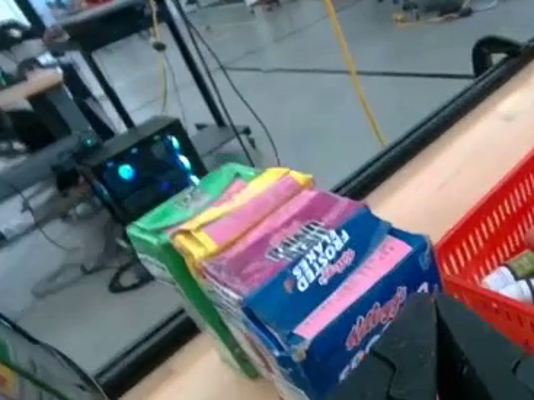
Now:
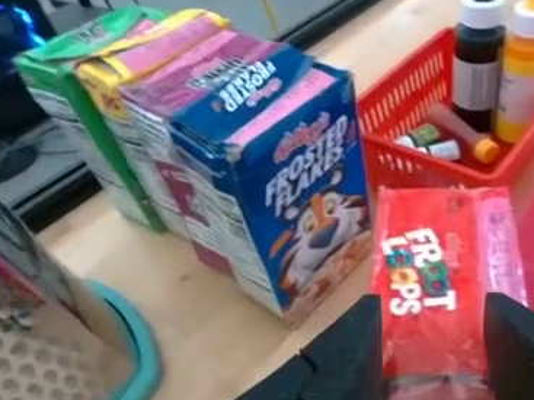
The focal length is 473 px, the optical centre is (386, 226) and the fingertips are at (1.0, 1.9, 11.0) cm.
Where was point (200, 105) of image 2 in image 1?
[272, 285]
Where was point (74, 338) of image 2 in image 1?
out of view
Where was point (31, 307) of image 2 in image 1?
out of view
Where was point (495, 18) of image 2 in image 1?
out of view
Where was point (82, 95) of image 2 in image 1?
[178, 260]
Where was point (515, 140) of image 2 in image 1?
out of view
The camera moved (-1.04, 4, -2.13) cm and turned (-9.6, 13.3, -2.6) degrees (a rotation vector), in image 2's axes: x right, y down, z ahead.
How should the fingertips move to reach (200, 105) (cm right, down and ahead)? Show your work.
Same point in image 1: (272, 285)
Lens distortion: small
Without the rotation = (272, 285) rotated by (9.6, -13.3, 2.6) degrees = (147, 198)
Shift in y = 198 - 105 = 93 px
Pixels from centre = 198 - 226 = -28 px
Depth = (focal length * move down - pixels from centre * move ahead) / shift = (473 * 4 - (-28) * (-2.13)) / 93 = (1892 - 59.64) / 93 = 1832.36 / 93 = 19.7 cm
Right of the camera = (x - centre x) * depth / focal length = (200 - 386) * 19.7 / 473 = -7.7 cm
Down from the camera = (y - centre y) * depth / focal length = (105 - 226) * 19.7 / 473 = -5.0 cm
From the fingertips = (right, down, depth) - fingertips = (-7.7, -5.0, 19.7) - (1.0, 1.9, 11.0) = (-8.7, -6.9, 8.7) cm
Would the fingertips close on that exact spot? no
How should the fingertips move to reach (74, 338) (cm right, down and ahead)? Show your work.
Same point in image 1: out of view, so can't triangulate
Depth by eye ≈ 20.7 cm
Right of the camera = (x - centre x) * depth / focal length = (74 - 386) * 20.7 / 473 = -13.7 cm
Down from the camera = (y - centre y) * depth / focal length = (338 - 226) * 20.7 / 473 = 4.9 cm
From the fingertips = (right, down, depth) - fingertips = (-13.7, 4.9, 20.7) - (1.0, 1.9, 11.0) = (-14.7, 3.0, 9.7) cm
Would the fingertips close on that exact spot? no
